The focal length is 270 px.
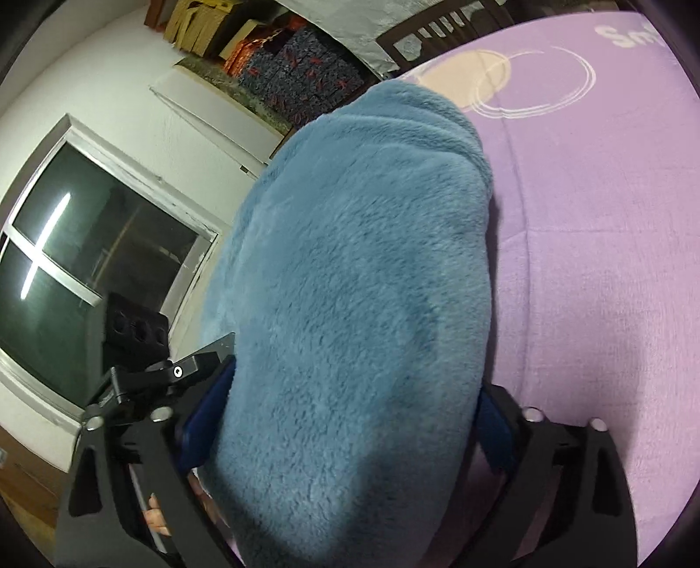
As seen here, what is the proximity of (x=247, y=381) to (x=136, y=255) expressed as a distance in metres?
1.266

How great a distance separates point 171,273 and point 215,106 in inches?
33.31

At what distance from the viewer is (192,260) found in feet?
3.573

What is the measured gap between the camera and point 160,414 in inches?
2.53

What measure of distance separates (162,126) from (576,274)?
4.702 ft

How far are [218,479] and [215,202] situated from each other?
4.023ft

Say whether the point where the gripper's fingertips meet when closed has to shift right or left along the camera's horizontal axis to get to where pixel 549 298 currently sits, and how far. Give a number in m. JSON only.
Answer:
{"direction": "right", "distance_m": 0.096}

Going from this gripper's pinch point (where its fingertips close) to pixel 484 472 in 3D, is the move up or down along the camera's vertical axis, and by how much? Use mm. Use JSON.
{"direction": "down", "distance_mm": 45}

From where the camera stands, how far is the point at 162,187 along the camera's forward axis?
92.4 cm

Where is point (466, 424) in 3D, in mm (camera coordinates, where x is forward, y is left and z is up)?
(78, -42, -49)

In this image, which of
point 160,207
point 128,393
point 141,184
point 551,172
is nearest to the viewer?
point 128,393

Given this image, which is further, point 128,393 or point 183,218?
point 183,218

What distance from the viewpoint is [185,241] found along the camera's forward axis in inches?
42.56

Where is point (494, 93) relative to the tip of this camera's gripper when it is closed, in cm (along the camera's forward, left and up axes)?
(6.1, -15.0, 23.4)

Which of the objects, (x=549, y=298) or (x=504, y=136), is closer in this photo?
(x=549, y=298)

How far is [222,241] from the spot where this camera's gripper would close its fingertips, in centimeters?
119.1

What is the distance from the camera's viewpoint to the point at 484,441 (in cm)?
8.0

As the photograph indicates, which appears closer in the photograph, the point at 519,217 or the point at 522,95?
the point at 519,217

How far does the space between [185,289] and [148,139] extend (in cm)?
73.9

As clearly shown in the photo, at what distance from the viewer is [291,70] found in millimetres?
930

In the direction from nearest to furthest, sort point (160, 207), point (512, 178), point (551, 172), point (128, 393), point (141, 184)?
point (128, 393), point (551, 172), point (512, 178), point (141, 184), point (160, 207)

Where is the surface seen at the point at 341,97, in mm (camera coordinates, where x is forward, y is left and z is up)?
(1018, 29, 876)

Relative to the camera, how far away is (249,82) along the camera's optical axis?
1.024 metres

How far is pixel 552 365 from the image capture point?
8.8 centimetres

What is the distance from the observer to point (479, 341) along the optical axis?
0.085 metres

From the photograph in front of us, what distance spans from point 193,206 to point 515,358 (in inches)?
49.42

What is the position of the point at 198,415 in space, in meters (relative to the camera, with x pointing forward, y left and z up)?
(0.072, 0.050, -0.043)
